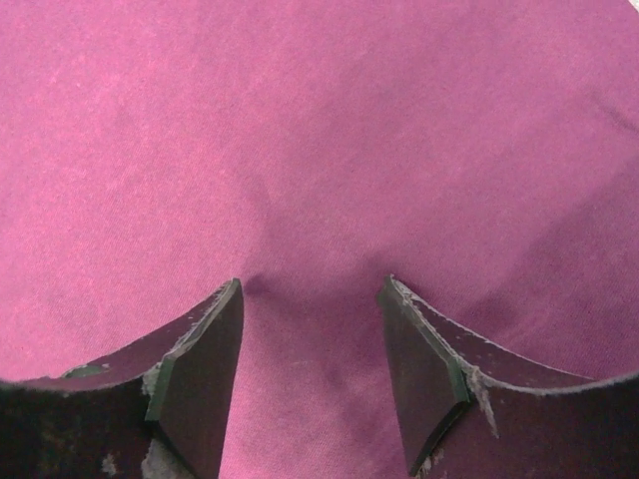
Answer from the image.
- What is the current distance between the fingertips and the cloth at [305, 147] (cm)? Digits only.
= 5.0
